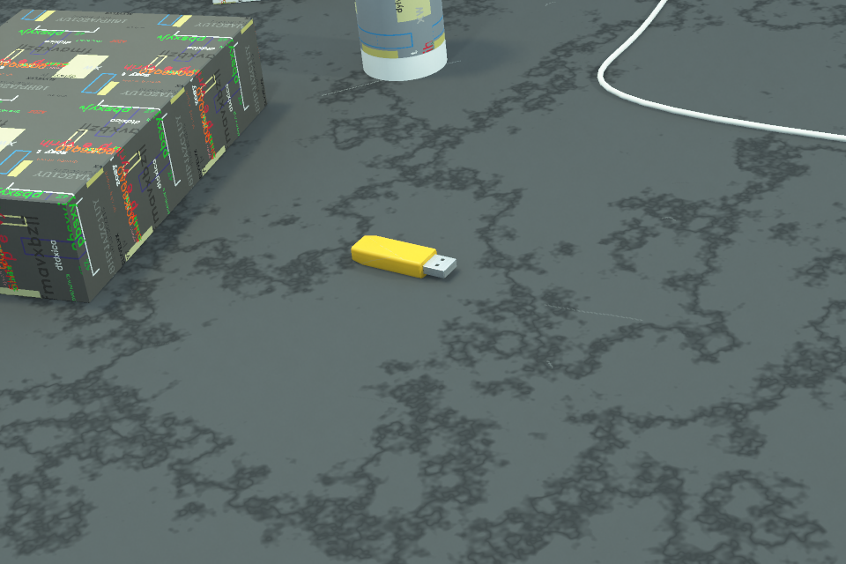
The z-distance from the camera to the spot at (305, 419) is 672 millimetres.
The z-distance from the camera to the spot at (121, 205) is 791 millimetres.
The z-distance from the camera to the spot at (50, 55) is 897 millimetres.
The z-distance from the camera to the plug at (401, 257) is 762 millimetres.
The z-distance from the camera to the box at (109, 135) is 799 millimetres.
The z-distance from the camera to the spot at (591, 438) is 642 millimetres.
In the real scene, the box at (109, 135) and the plug at (401, 257) are separated by 165 millimetres, point to point.
